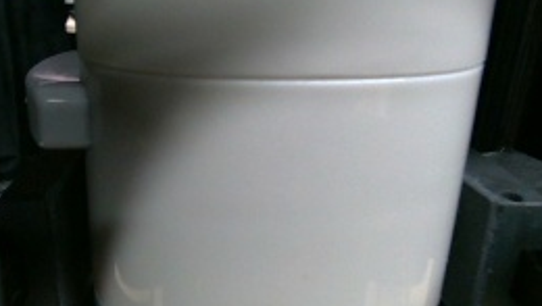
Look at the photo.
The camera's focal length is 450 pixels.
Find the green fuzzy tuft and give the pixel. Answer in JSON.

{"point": null}

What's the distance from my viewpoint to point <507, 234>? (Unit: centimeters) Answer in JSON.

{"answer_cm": 8.3}

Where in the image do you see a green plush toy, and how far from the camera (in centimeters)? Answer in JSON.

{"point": null, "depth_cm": null}

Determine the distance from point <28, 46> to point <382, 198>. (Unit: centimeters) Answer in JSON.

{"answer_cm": 185.3}

